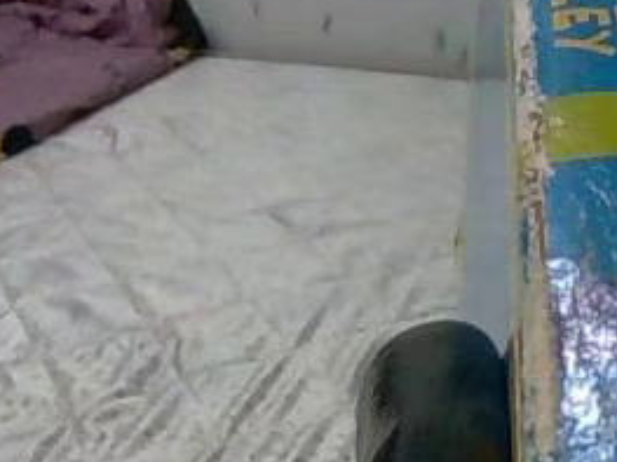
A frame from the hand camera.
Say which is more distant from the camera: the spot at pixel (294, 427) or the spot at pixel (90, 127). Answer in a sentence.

The spot at pixel (90, 127) is farther.

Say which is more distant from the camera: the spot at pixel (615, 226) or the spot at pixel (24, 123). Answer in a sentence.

The spot at pixel (24, 123) is farther.

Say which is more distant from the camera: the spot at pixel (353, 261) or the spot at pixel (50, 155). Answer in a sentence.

The spot at pixel (50, 155) is farther.

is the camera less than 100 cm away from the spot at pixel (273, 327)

yes

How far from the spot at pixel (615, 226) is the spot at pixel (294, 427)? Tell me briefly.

roughly 66.7 cm

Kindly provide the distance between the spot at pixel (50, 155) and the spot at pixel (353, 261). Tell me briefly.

Around 47.8 cm.

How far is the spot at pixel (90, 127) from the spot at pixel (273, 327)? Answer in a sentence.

My estimate is 57.8 cm.

